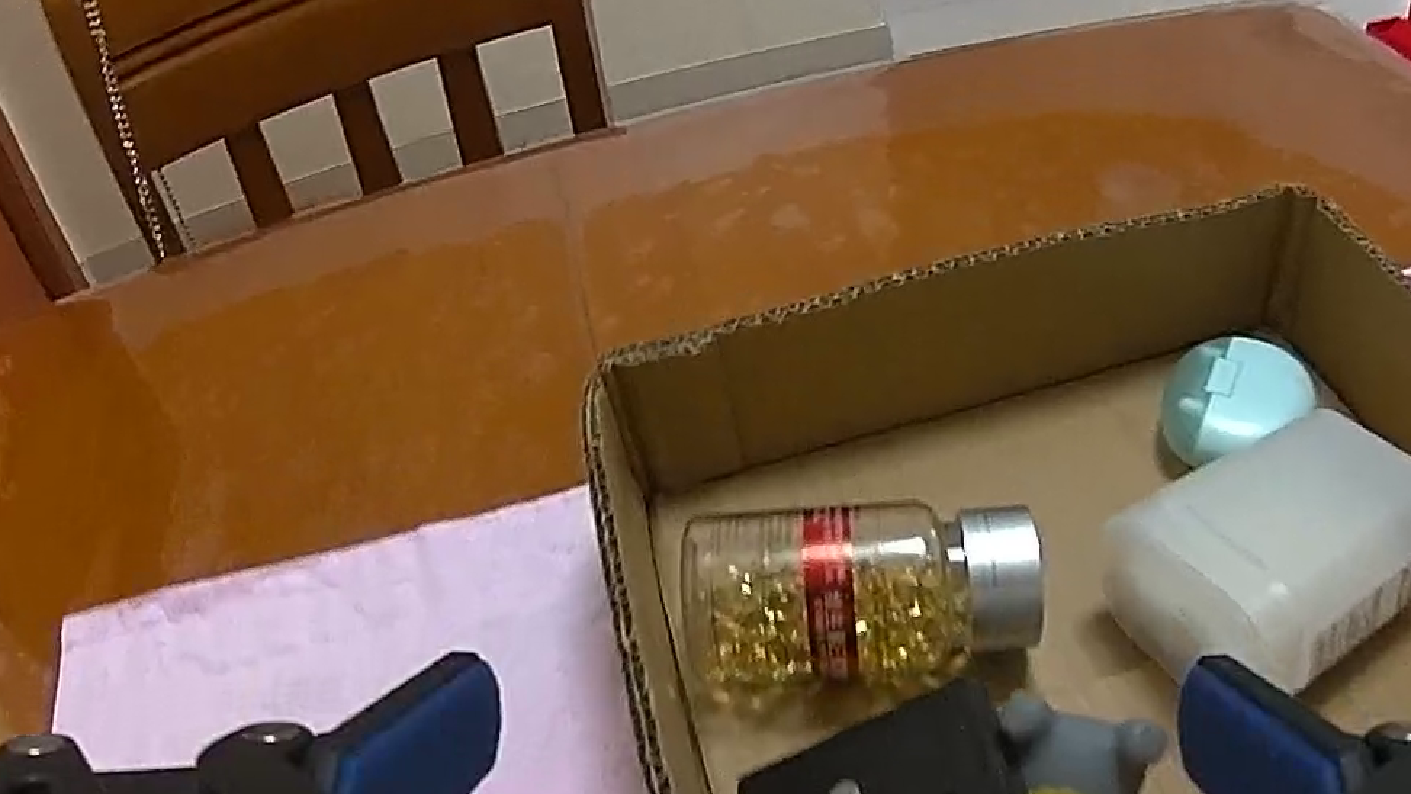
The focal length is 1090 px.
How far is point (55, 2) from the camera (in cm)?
54.4
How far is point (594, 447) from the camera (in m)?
0.280
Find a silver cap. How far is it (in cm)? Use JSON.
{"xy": [1000, 545], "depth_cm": 26.8}
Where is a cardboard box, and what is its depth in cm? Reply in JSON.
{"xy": [977, 381], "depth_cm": 35.6}
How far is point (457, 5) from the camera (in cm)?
67.5
